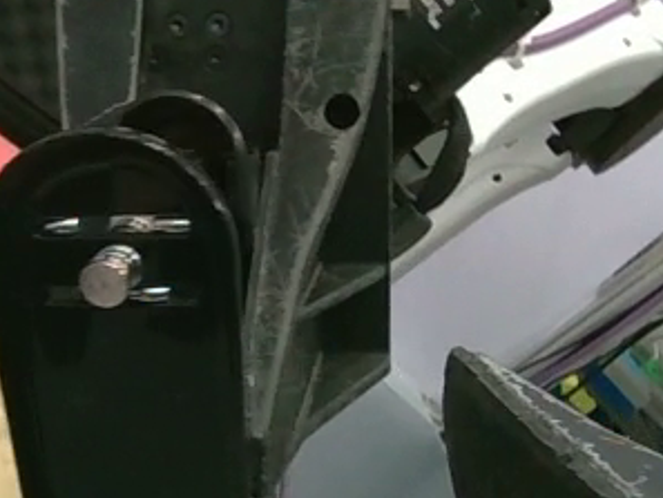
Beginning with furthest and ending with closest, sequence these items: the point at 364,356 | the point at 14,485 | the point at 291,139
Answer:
the point at 14,485
the point at 364,356
the point at 291,139

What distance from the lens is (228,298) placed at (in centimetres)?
13.9

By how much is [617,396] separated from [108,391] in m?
1.174

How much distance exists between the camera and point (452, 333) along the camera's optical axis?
969 millimetres

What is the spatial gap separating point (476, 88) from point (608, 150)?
0.190 metres

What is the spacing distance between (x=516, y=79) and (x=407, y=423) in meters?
0.564

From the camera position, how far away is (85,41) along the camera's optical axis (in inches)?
8.37

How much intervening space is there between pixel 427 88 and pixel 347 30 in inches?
4.29

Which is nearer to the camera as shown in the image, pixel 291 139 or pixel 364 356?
pixel 291 139

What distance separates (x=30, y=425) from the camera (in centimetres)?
14.6

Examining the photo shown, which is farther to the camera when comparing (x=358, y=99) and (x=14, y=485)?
(x=14, y=485)

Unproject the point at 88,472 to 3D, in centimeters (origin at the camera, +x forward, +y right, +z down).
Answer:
(15.0, -3.9, 3.5)

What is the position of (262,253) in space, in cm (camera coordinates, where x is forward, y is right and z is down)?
(18.3, -1.4, 0.1)

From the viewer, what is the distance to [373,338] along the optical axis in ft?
0.734

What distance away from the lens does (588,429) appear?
11.2 centimetres

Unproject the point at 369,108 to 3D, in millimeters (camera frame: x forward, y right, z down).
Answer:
(213, 8, -31)

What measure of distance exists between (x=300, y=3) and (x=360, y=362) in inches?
3.19

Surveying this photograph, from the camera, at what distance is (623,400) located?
4.082ft

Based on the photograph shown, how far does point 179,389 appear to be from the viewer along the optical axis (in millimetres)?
145

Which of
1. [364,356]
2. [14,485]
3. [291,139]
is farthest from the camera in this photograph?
[14,485]

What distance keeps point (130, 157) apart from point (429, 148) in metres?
0.222

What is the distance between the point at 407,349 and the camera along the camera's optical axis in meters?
0.982
